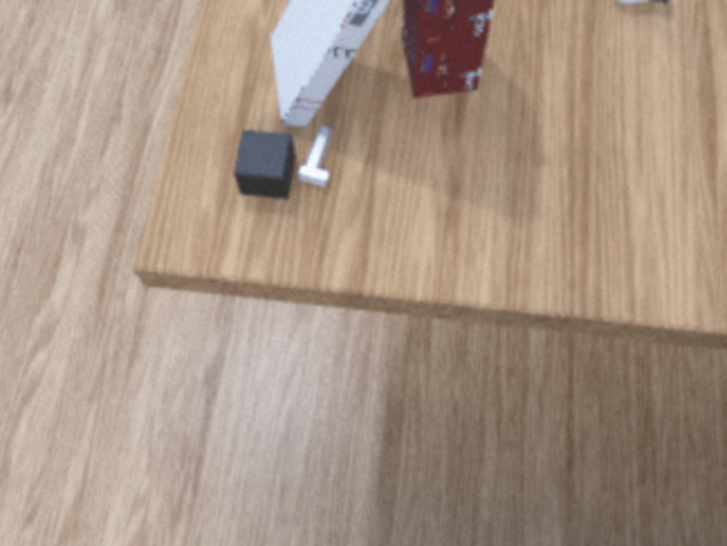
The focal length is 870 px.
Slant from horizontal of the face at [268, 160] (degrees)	0
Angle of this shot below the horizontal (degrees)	69
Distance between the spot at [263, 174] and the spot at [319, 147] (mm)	43
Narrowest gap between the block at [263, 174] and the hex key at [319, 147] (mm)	4
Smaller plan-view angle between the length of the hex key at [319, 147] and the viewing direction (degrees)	19
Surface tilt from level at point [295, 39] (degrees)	66
